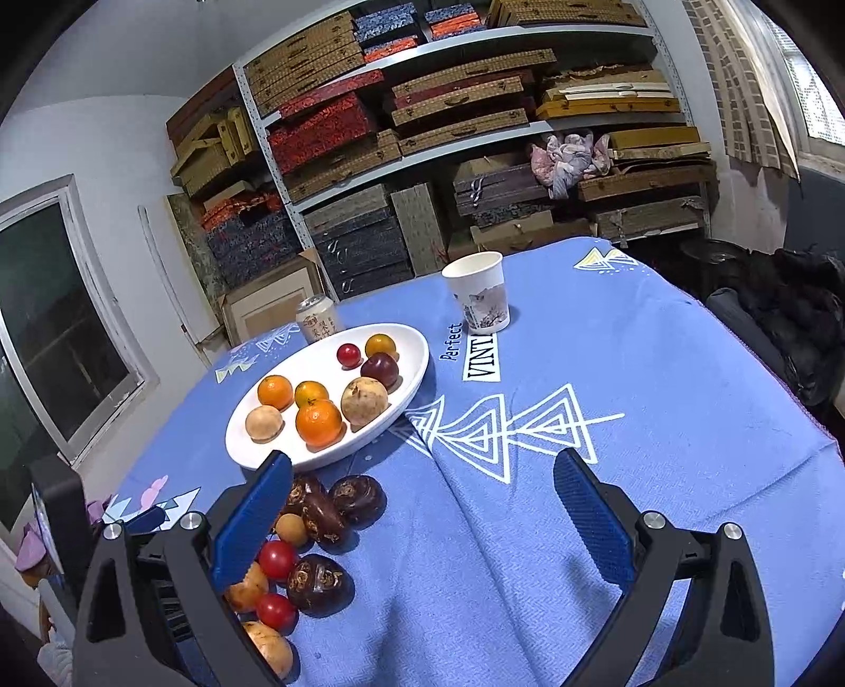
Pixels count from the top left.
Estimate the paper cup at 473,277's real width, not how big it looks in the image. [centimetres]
around 5.9 cm
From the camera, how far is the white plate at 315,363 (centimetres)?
around 44.6 cm
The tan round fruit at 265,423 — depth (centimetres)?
around 32.9 cm
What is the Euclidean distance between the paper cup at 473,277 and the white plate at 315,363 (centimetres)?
around 25.1 cm
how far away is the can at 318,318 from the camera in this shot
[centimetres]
around 45.4 cm
